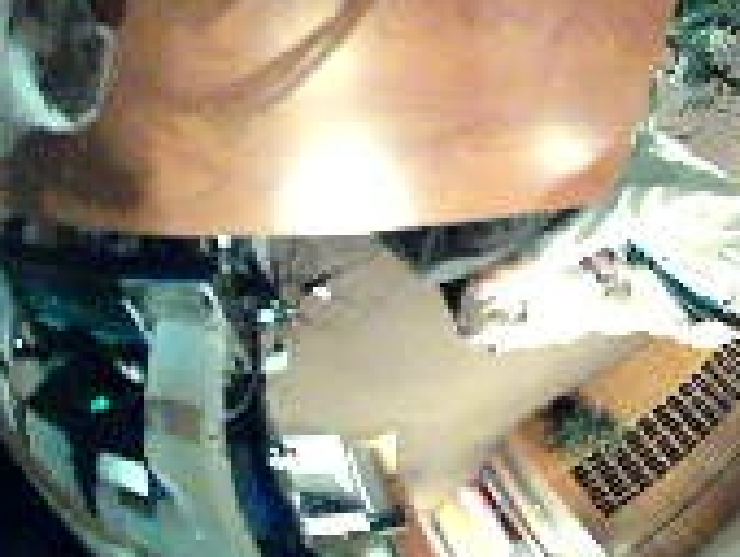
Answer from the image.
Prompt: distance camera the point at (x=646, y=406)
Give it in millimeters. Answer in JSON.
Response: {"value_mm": 3485}

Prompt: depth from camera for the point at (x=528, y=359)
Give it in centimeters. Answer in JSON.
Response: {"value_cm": 267.5}

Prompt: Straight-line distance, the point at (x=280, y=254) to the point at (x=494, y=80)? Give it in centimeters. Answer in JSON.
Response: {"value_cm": 111.6}

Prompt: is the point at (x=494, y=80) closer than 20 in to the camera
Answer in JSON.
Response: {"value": true}

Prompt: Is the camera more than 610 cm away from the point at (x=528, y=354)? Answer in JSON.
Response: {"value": false}

